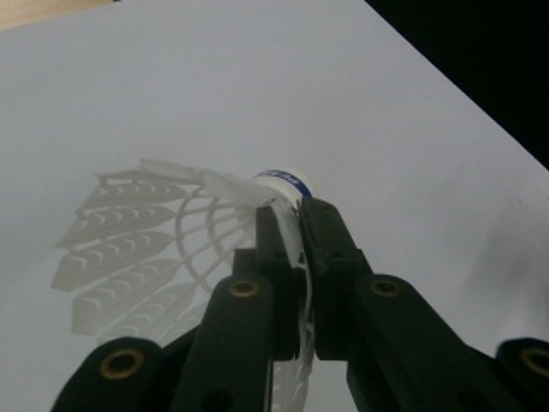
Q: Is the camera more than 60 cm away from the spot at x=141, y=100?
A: no
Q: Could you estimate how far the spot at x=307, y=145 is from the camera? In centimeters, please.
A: 32.8
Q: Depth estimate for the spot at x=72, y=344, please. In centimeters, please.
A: 20.0
